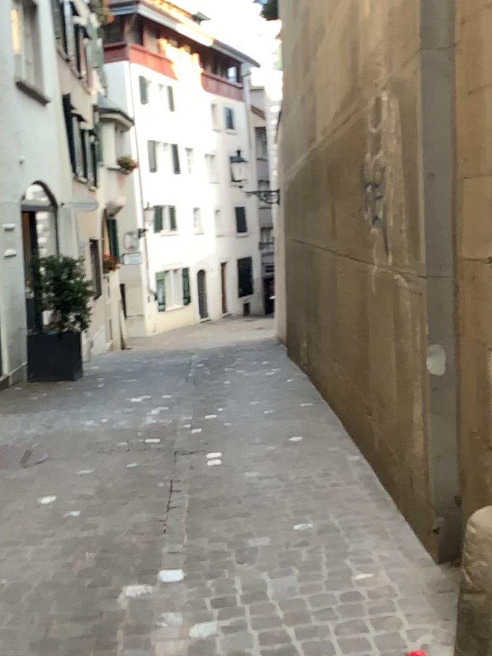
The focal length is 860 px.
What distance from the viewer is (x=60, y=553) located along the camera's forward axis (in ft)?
12.6

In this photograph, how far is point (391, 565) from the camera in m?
3.47

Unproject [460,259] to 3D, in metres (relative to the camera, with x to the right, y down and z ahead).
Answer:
(0.80, -0.26, 3.20)

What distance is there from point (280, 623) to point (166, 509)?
1518 mm

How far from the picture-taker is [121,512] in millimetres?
4420

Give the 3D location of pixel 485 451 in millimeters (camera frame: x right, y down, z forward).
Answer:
(844, 432, 3090)

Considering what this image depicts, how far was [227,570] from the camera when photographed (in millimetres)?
3581

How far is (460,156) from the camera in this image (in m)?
3.15

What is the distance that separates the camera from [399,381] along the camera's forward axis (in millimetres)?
4254

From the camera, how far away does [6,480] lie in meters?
5.09

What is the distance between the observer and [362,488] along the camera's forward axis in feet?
15.1

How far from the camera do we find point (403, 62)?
3.82 m

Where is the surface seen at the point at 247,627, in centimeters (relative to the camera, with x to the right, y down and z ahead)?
(1, 101, 304)
